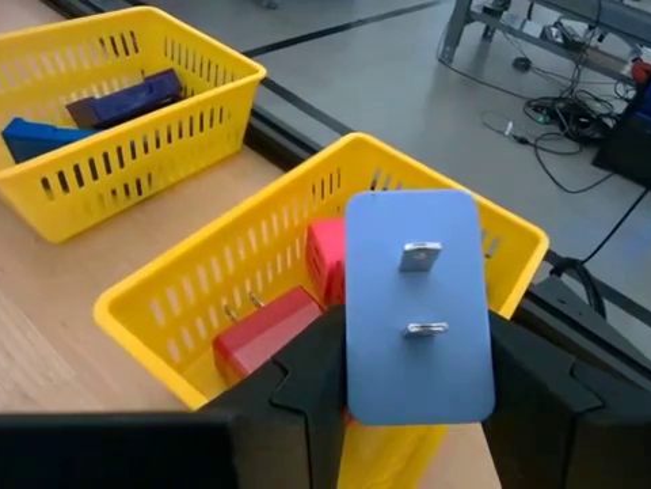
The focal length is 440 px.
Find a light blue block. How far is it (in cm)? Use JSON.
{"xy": [421, 381], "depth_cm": 8.3}
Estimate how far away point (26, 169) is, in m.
0.178
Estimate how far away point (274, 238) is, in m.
0.205
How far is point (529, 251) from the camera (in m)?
0.204
